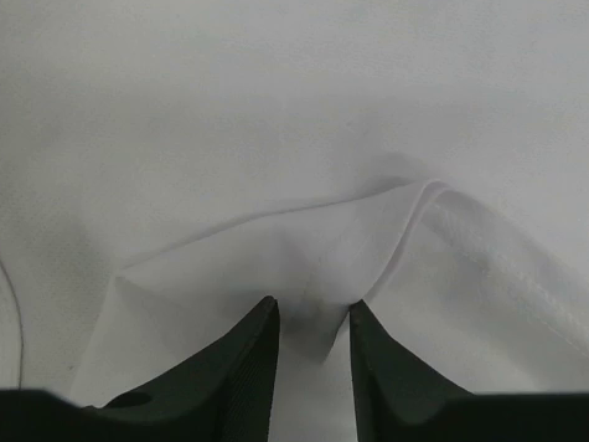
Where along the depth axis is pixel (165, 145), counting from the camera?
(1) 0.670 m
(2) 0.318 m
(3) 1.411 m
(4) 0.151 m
(4) 0.151 m
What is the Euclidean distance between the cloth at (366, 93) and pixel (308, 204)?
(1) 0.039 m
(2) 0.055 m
(1) 0.039 m
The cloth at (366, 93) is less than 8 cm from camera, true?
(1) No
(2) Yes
(1) No
